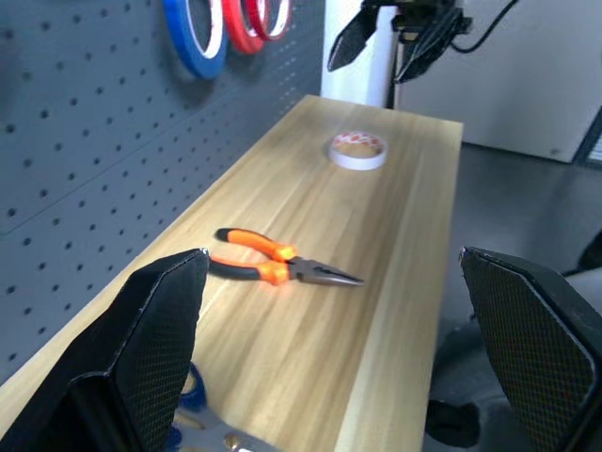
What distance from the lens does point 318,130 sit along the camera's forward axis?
571 mm

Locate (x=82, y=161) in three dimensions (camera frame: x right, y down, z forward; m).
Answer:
(-0.165, -0.052, 0.277)

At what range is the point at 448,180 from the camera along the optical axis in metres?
0.482

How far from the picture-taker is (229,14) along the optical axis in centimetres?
36.1

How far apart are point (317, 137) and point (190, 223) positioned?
0.818ft

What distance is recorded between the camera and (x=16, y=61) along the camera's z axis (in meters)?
0.215

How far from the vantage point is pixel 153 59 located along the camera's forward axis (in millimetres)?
312

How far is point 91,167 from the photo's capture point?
0.940 feet

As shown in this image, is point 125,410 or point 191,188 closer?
point 125,410

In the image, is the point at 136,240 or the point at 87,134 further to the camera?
the point at 136,240

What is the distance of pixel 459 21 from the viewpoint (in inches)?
12.76

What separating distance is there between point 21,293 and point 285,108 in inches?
18.06

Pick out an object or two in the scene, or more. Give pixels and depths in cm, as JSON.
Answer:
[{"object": "blue tape roll", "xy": [192, 36], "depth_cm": 31.5}, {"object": "light wood plank tabletop", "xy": [395, 216], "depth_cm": 42.0}, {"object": "dark grey pegboard", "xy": [93, 142], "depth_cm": 28.2}, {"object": "red tape roll", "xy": [256, 16], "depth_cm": 38.9}]

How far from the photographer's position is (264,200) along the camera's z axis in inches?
17.03

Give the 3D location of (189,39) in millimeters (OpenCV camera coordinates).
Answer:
(-95, -163, 312)

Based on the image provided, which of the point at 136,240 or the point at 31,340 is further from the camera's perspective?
the point at 136,240

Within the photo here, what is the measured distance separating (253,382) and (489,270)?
0.725 feet

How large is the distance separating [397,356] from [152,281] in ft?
0.840
